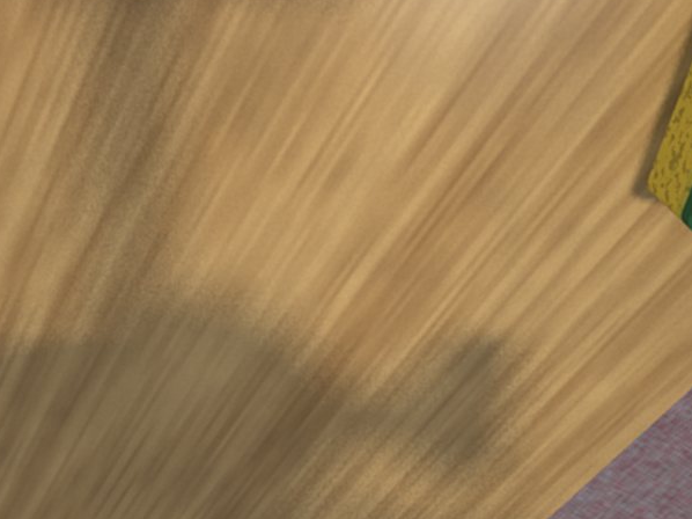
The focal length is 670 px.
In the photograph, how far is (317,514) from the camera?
0.236 metres

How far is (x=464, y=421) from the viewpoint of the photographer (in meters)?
0.215

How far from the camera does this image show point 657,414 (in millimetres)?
212

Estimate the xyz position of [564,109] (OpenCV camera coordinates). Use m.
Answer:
(0.055, -0.038, 0.169)

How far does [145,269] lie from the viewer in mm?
193

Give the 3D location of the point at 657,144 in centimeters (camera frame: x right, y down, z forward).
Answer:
(8.0, -3.0, 17.3)

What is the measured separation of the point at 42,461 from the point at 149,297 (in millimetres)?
80

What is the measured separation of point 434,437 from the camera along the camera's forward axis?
0.219 metres

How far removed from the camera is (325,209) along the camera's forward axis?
0.183 metres

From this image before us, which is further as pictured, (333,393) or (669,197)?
(333,393)

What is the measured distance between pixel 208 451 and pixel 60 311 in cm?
6.7

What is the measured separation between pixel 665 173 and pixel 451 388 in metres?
0.088

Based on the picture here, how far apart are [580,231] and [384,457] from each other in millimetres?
98

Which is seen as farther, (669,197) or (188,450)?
(188,450)

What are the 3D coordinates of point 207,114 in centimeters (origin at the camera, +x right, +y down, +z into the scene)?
(-3.6, -3.7, 17.2)

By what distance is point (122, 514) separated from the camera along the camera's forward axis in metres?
0.239

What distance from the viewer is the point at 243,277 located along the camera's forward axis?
19.3 cm

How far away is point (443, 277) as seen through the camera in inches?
7.55

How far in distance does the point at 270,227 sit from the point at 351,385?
0.192 feet

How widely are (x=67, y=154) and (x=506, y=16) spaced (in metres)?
0.117
